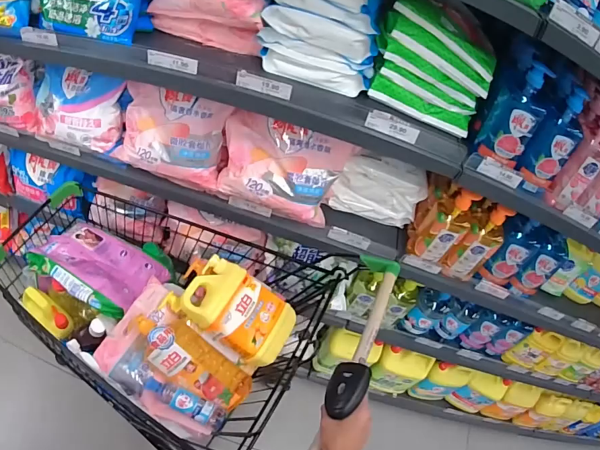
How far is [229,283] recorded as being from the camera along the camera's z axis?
814mm

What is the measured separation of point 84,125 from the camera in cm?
87.3

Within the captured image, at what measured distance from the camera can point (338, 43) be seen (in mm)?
733

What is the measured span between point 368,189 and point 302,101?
1.030ft

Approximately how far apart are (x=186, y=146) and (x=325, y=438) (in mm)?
648

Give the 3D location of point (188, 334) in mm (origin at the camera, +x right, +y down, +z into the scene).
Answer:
(-211, 216, 771)

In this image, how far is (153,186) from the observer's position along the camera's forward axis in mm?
1019

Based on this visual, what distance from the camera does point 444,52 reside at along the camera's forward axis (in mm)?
704

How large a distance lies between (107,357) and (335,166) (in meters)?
0.628

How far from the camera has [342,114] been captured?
746 millimetres

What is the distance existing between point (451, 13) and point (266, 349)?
777mm

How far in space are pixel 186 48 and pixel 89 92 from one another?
0.862ft

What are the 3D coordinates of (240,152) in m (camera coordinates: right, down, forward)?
(-0.129, -0.158, 0.895)

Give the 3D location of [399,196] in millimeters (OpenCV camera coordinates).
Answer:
(247, -66, 995)

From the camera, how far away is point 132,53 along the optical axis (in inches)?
27.80

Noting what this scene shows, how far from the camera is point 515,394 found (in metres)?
1.456

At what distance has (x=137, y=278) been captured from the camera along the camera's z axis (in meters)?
0.920
